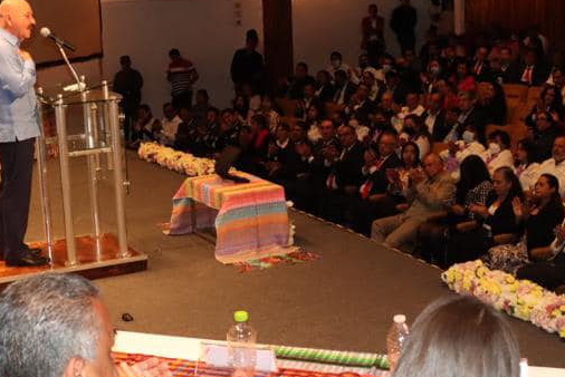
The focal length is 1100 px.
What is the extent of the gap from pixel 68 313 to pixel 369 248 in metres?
5.24

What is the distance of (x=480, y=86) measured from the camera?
33.3 feet

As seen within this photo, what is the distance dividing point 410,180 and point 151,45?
8.09 meters

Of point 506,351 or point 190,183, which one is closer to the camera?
point 506,351

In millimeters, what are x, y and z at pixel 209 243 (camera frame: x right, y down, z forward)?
(-482, 364, 7246)

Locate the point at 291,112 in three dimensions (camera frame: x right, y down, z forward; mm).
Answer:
(109, -874, 12502)

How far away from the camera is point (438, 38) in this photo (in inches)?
537

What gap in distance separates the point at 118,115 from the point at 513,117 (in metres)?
5.38

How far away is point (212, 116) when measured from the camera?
11380 mm

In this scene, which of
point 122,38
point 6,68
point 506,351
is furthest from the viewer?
point 122,38

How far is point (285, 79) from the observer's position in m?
13.9

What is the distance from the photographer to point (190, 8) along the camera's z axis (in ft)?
51.0

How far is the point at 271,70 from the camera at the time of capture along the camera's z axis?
49.2 ft

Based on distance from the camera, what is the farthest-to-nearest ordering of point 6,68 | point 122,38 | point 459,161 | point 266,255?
point 122,38
point 459,161
point 266,255
point 6,68

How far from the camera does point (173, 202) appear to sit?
773 cm

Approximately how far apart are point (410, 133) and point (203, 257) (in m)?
2.94

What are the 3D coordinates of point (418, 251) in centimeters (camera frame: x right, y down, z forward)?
(95, 44, 766)

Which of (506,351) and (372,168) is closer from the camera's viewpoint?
(506,351)

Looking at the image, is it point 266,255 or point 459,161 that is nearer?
point 266,255

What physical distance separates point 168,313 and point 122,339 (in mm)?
2068

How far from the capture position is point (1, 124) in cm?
586

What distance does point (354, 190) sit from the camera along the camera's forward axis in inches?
345

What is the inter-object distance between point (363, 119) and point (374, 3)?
6.10 metres
